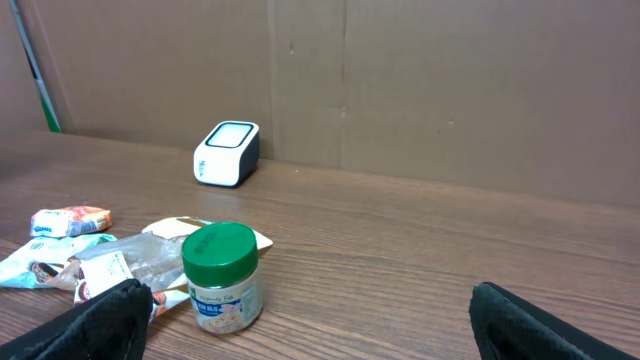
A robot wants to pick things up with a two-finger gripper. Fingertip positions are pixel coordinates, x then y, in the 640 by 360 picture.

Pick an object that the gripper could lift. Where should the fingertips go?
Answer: [[173, 280], [269, 259]]

